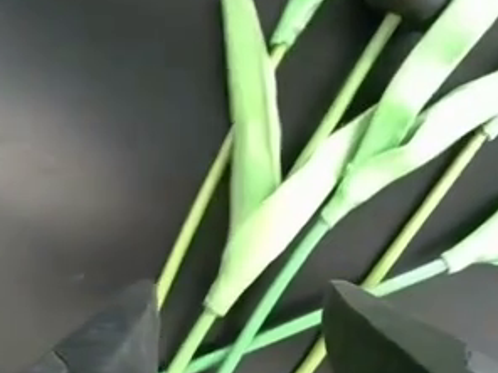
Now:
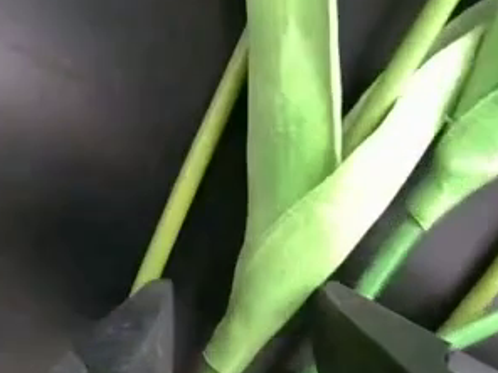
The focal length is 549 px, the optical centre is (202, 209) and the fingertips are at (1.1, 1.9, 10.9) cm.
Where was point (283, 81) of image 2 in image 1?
[248, 147]
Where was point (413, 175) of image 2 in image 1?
[326, 199]
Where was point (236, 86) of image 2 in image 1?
[226, 157]
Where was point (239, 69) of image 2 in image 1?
[228, 149]
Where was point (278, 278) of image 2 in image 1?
[248, 256]
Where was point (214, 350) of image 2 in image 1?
[209, 300]
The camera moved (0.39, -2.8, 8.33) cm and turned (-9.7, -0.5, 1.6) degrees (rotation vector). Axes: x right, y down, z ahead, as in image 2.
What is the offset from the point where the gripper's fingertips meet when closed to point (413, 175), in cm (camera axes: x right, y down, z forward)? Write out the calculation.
Match in image 1: (326, 199)
Lens distortion: small
Without the rotation = (326, 199) rotated by (9.7, 0.5, -1.6) degrees = (332, 101)
Disparity in x = 332 - 413 = -81 px
Pixels from centre = 332 - 202 = 130 px
Depth = (focal length · move right - pixels from centre · move ahead) / disparity = (549 · 0.39 - 130 · 8.33) / (-81) = (214.11 - 1082.9) / (-81) = -868.79 / (-81) = 10.7 cm
Right of the camera = (x - centre x) · depth / focal length = (413 - 202) · 10.7 / 549 = 4.1 cm
Down from the camera = (y - centre y) · depth / focal length = (175 - 209) · 10.7 / 549 = -0.7 cm
From the fingertips = (right, down, depth) - fingertips = (4.1, -0.7, 10.7) - (1.1, 1.9, 10.9) = (3.0, -2.6, -0.2) cm
If I closed now, would that point be between the fingertips? no
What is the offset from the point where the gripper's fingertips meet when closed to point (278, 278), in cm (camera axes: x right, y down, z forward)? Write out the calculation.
Match in image 1: (248, 256)
Lens distortion: small
Without the rotation = (248, 256) rotated by (9.7, 0.5, -1.6) degrees = (253, 161)
Disparity in y = 161 - 278 = -117 px
Pixels from centre = 161 - 209 = -48 px
Depth = (focal length · move down - pixels from centre · move ahead) / disparity = (549 · (-2.8) - (-48) · 8.33) / (-117) = (-1537.2 - (-399.84)) / (-117) = -1137.36 / (-117) = 9.7 cm
Right of the camera = (x - centre x) · depth / focal length = (278 - 202) · 9.7 / 549 = 1.3 cm
Down from the camera = (y - centre y) · depth / focal length = (278 - 209) · 9.7 / 549 = 1.2 cm
From the fingertips = (right, down, depth) - fingertips = (1.3, 1.2, 9.7) - (1.1, 1.9, 10.9) = (0.2, -0.7, -1.2) cm
If I closed now, would that point be between the fingertips? yes
